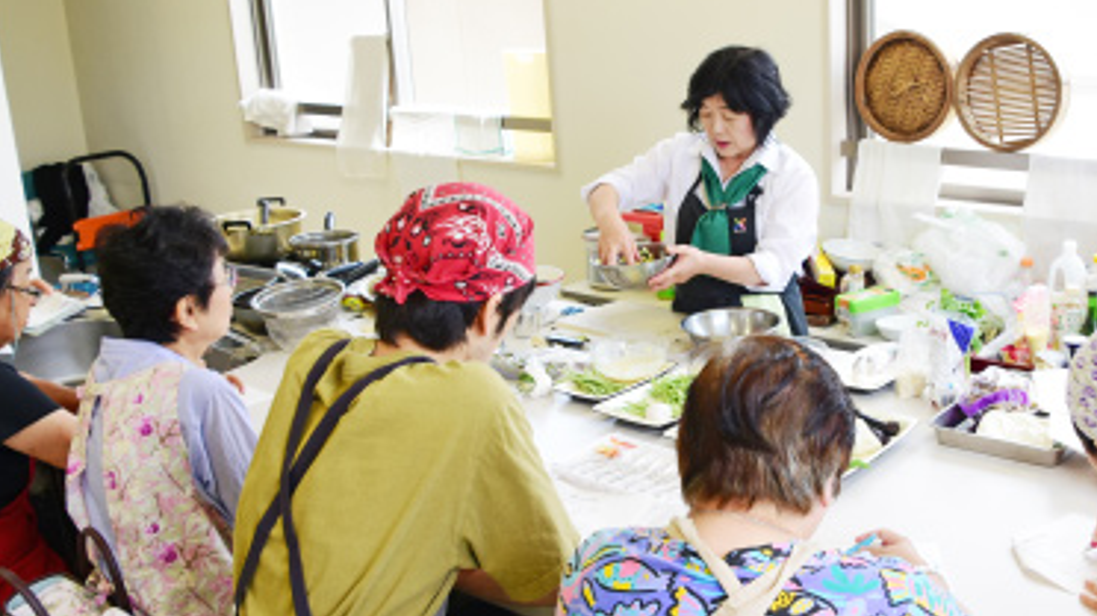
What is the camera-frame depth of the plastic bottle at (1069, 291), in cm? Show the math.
Edge pixels: (1067, 239), (1063, 339)
Actual span across the line of sight ≈ 27.4 cm
Span in pixels = √((1067 - 1063)² + (339 - 239)²) = 100 px
Focal length ≈ 1210 px
Distance from the camera = focal length · actual span / span in pixels = 1210 · 27.4 / 100 = 331.5 cm
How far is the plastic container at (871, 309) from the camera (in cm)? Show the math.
Edge pixels: (835, 300), (901, 300)
Actual span across the line of sight ≈ 19.3 cm
Span in pixels = 901 - 835 = 66 px
Distance from the camera = focal length · actual span / span in pixels = 1210 · 19.3 / 66 = 353.8 cm
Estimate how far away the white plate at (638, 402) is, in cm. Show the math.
Edge pixels: (596, 409), (691, 380)
Actual span across the line of sight ≈ 21.8 cm
Span in pixels = √((691 - 596)² + (409 - 380)²) = 99 px
Distance from the camera = focal length · actual span / span in pixels = 1210 · 21.8 / 99 = 266.4 cm
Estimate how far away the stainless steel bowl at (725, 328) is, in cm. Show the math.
Edge pixels: (682, 329), (780, 318)
Actual span across the line of sight ≈ 23.7 cm
Span in pixels = √((780 - 682)² + (329 - 318)²) = 99 px
Distance from the camera = focal length · actual span / span in pixels = 1210 · 23.7 / 99 = 289.7 cm
